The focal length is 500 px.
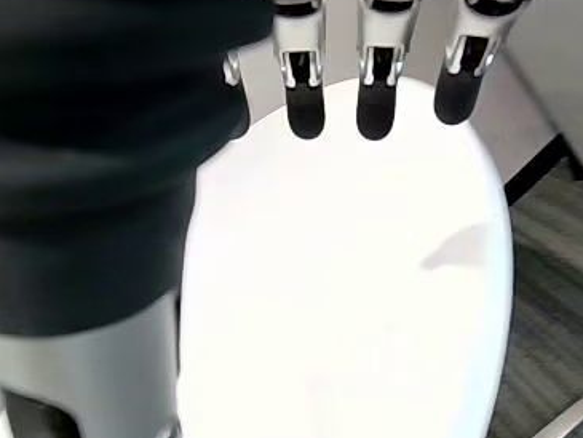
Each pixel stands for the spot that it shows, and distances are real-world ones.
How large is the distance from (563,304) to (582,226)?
147 millimetres

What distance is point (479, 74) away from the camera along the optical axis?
0.161 meters

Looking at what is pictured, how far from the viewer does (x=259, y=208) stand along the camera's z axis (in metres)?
0.409

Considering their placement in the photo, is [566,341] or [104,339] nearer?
[104,339]

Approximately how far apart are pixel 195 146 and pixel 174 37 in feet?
0.037

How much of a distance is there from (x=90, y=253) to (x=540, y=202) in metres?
0.997

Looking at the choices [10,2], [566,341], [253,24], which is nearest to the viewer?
[10,2]

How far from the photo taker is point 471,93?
16.6 cm

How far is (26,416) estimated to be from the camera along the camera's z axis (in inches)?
2.37

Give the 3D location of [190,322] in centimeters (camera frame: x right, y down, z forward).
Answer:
(-7.5, 7.7, 37.0)

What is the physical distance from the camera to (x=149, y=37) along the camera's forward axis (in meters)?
0.043

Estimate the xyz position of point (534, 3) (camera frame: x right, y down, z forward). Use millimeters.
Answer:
(231, -205, 487)

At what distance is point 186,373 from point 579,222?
76.5 centimetres

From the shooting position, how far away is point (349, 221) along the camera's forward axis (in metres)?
0.313

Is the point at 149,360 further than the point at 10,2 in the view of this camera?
Yes

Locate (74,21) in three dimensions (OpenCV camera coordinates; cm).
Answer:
(-1.7, -1.5, 3.9)

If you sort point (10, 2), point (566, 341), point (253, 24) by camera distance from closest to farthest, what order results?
point (10, 2)
point (253, 24)
point (566, 341)

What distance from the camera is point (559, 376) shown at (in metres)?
0.724

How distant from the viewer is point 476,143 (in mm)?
278

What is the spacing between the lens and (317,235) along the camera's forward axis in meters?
0.329

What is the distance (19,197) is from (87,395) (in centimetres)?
2.8

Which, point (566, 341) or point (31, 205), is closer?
point (31, 205)
